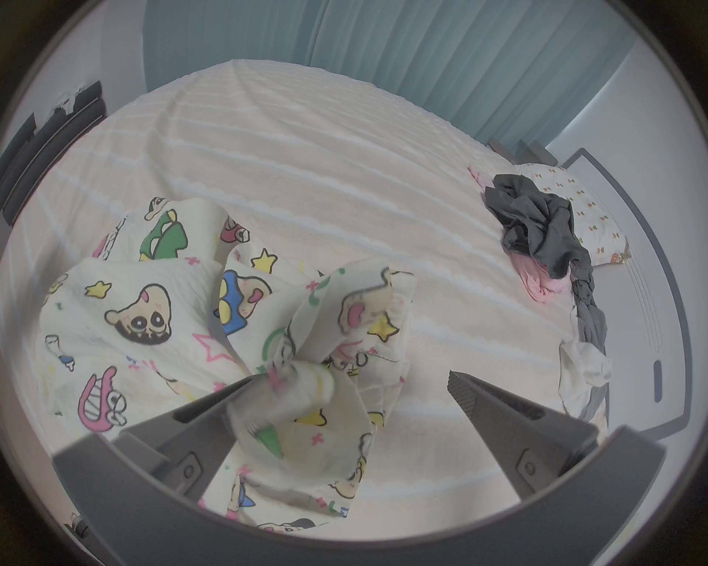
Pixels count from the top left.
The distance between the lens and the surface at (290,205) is 19.6 centimeters.
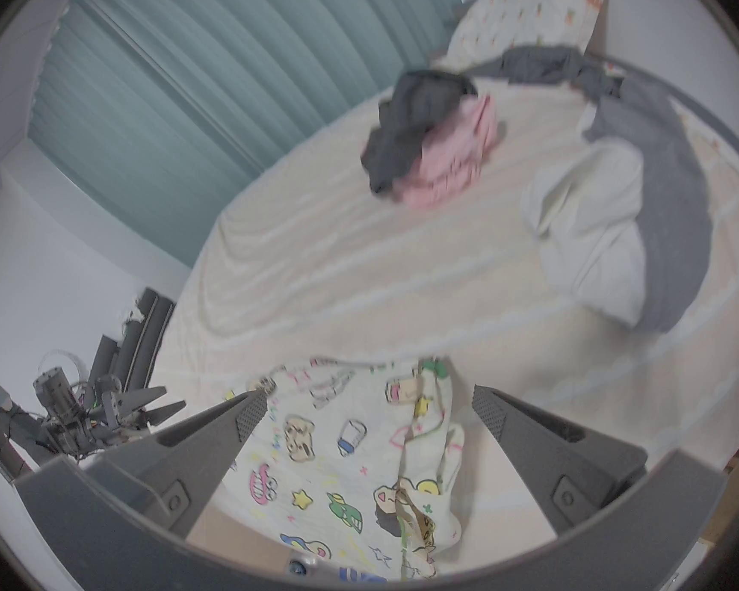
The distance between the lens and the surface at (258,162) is 133.8 centimeters.
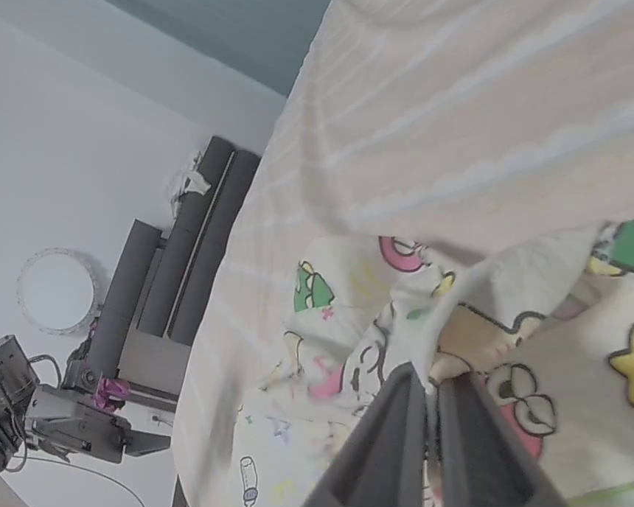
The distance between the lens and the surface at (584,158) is 12.9 centimeters.
